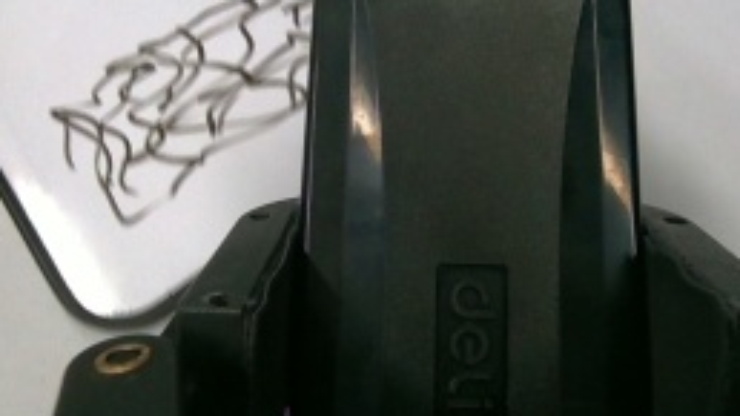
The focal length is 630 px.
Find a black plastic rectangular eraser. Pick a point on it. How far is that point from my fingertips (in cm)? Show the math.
Where the fingertips would meet: pixel (444, 233), depth: about 11.2 cm
Black plastic rectangular eraser: pixel (468, 405), depth: about 7.3 cm
Forward = object depth - fingertip depth = 7.3 - 11.2 = -3.9 cm
Right of the fingertips: about 0.0 cm
Down from the fingertips: about 1.8 cm
Total distance = sqrt(forward^2 + right^2 + down^2) = sqrt((-3.9)^2 + 0.0^2 + 1.8^2) = 4.3 cm
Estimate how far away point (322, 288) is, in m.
0.08
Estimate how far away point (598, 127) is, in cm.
8.0
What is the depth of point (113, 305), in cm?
15.4
